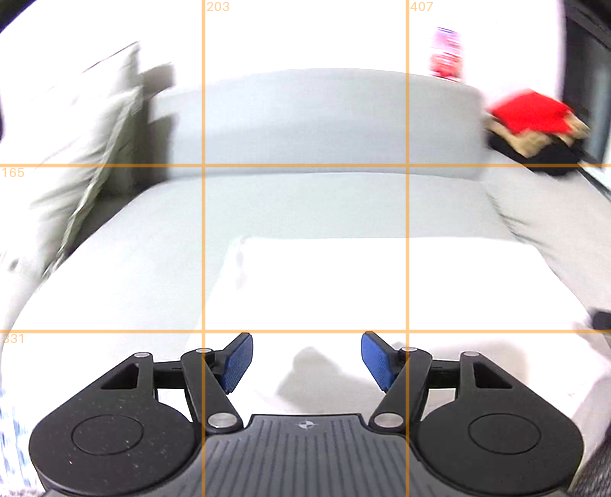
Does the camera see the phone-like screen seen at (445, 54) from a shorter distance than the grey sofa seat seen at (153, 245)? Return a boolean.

false

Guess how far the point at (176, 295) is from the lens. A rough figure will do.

Roughly 11 inches.

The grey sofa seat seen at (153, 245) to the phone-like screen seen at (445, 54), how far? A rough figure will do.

32 inches or so.

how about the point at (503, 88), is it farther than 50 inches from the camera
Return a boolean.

false

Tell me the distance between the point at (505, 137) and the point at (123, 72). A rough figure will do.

It's about 39 inches.

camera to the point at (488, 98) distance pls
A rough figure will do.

Roughly 23 inches.

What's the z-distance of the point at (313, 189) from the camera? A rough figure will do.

Estimated at 20 inches.

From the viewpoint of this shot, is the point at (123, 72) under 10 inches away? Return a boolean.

false

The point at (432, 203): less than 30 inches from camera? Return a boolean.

true

